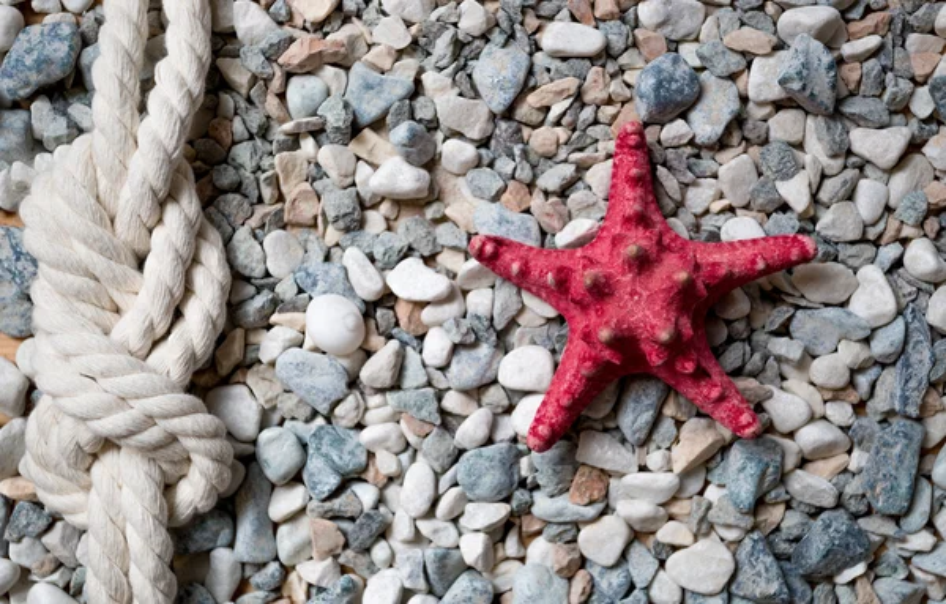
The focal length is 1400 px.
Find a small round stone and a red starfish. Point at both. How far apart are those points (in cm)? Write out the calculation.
Small round stone: pixel (335, 324), depth ≈ 40.4 cm
Red starfish: pixel (637, 300), depth ≈ 39.1 cm
Difference across the image ≈ 8.6 cm
Depth difference = 40.4 - 39.1 = 1.3 cm
Total distance = sqrt(difference across the image^2 + depth difference^2) = sqrt(8.6^2 + 1.3^2) = 8.7 cm
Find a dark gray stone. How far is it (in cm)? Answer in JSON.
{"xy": [913, 363], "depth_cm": 41.3}
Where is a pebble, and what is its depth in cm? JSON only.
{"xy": [893, 467], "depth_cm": 41.1}
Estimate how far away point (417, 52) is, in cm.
42.5
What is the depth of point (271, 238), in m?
0.416
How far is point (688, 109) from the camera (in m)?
0.418
